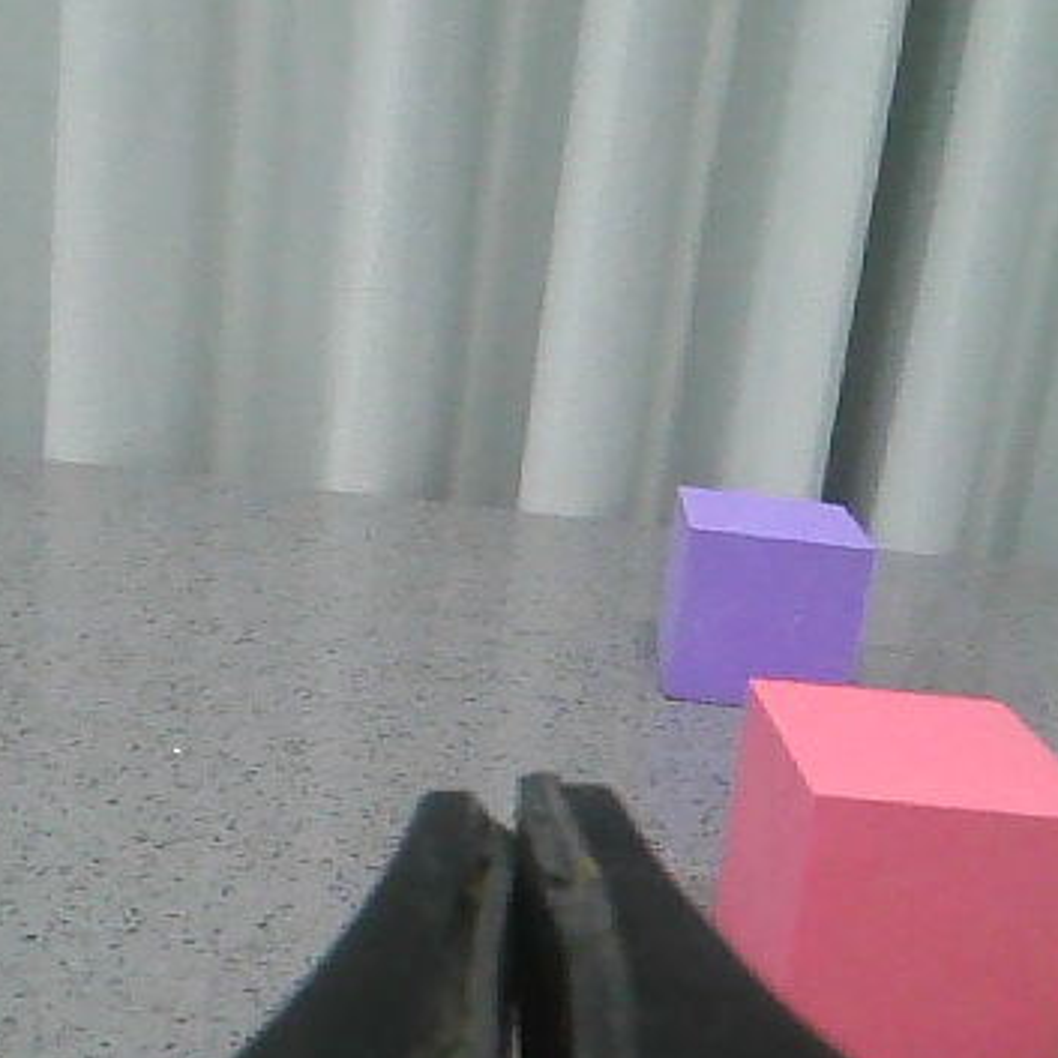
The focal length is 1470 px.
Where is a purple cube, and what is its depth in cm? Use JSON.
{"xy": [768, 573], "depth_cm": 47.8}
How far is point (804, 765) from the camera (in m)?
0.293
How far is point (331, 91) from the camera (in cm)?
68.9
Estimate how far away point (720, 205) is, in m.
0.714
